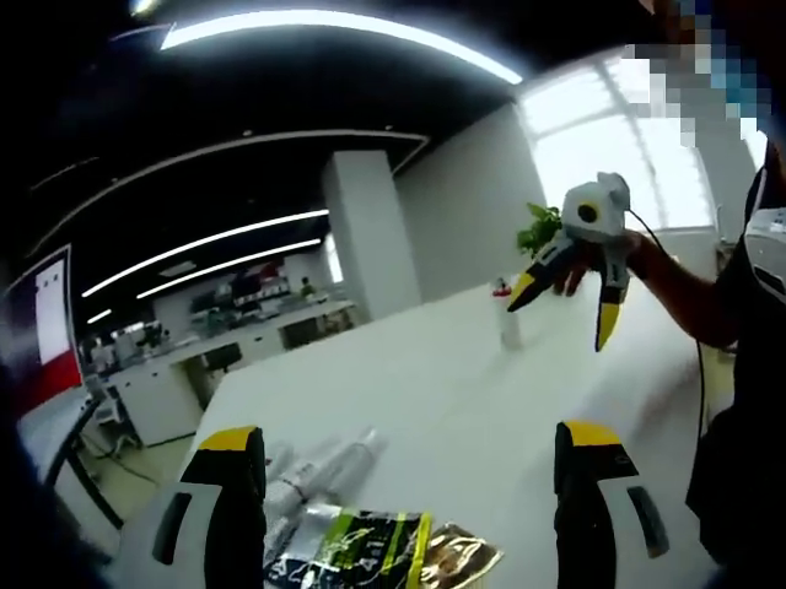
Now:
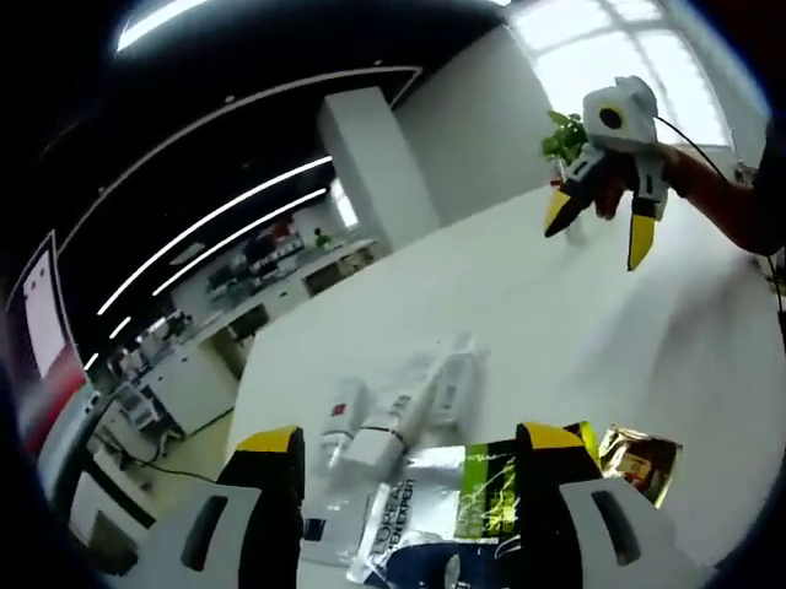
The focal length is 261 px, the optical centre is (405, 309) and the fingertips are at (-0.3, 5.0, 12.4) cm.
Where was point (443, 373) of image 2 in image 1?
[342, 454]
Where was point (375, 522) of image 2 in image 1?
[270, 540]
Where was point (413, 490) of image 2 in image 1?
[299, 527]
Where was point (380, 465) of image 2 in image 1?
[281, 505]
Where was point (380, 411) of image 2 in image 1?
[293, 470]
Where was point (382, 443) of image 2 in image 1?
[285, 492]
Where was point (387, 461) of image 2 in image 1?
[287, 505]
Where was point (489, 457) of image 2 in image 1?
[359, 517]
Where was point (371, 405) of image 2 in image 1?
[290, 464]
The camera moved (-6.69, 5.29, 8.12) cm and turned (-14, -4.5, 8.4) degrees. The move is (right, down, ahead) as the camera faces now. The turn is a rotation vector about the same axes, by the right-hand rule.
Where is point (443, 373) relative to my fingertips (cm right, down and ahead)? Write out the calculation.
In image 1: (342, 454)
Lens distortion: too large to triangulate
Estimated depth ≈ 22.8 cm
Right of the camera ≈ 3.5 cm
Down from the camera ≈ 5.8 cm
From the fingertips = (right, down, depth) - fingertips = (3.5, 5.8, 22.8) - (-0.3, 5.0, 12.4) = (3.8, 0.8, 10.4) cm
Between the fingers? no
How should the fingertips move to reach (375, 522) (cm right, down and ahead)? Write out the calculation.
In image 1: (270, 540)
Lens distortion: too large to triangulate
Estimated depth ≈ 13.9 cm
Right of the camera ≈ -2.2 cm
Down from the camera ≈ 15.2 cm
From the fingertips = (right, down, depth) - fingertips = (-2.2, 15.2, 13.9) - (-0.3, 5.0, 12.4) = (-1.9, 10.2, 1.5) cm
Between the fingers? no
